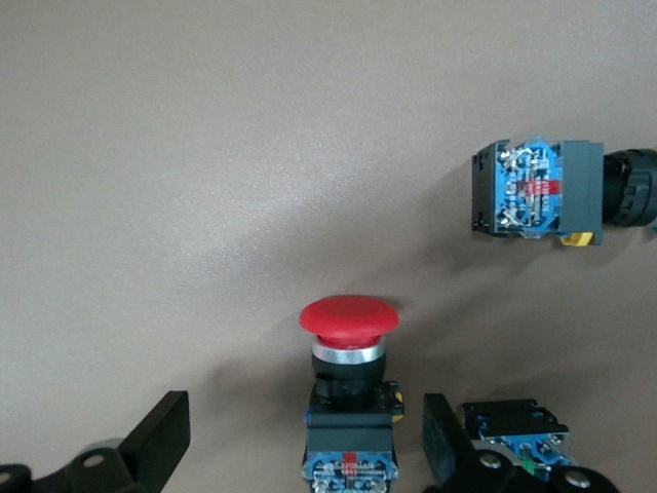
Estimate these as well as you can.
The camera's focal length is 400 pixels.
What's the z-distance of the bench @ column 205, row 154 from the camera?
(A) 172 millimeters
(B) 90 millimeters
(A) 172 millimeters

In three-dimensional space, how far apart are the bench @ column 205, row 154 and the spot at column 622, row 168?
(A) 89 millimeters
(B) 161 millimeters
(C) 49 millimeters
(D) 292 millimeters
(B) 161 millimeters

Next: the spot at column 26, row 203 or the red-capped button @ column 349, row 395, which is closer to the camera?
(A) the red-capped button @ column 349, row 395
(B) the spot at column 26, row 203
(A) the red-capped button @ column 349, row 395

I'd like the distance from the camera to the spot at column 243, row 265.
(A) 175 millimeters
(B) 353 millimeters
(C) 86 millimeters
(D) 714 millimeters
(A) 175 millimeters

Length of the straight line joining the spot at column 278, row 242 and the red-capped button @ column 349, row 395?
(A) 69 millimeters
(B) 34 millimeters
(A) 69 millimeters

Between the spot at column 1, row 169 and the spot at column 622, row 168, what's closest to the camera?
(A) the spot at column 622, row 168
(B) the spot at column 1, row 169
(A) the spot at column 622, row 168

